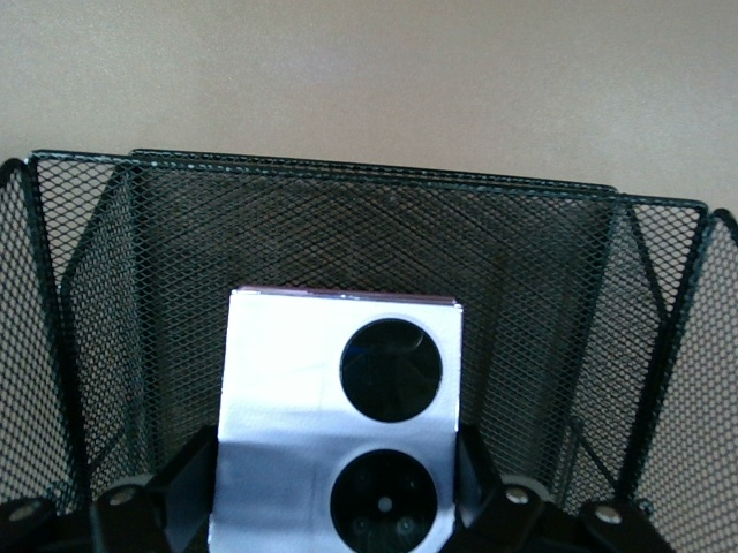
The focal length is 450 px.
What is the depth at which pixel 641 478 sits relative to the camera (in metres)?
0.19

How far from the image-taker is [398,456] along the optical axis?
134 millimetres

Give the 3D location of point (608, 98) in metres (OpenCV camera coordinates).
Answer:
(0.115, -0.087, 0.214)

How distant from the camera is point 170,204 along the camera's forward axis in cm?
21.6

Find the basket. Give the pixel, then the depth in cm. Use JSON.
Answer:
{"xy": [381, 218], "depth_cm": 22.3}

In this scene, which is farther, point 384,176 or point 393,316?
point 384,176

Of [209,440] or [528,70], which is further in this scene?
[528,70]

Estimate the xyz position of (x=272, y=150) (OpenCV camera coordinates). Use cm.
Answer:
(-4.8, -6.2, 21.4)

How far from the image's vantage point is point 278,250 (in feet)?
0.74

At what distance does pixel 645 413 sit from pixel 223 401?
17.2 cm

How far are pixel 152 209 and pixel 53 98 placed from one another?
0.06 meters

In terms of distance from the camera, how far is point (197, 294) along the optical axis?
0.754 ft

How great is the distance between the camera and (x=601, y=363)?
229mm

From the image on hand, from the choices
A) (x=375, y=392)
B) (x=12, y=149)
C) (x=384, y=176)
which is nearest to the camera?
(x=375, y=392)

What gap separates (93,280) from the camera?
18.5 cm

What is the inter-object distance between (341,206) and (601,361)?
15.5 centimetres

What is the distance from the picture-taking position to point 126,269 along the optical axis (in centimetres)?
21.1

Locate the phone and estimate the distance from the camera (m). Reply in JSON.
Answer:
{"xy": [343, 426], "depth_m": 0.135}

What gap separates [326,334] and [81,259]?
0.11 metres
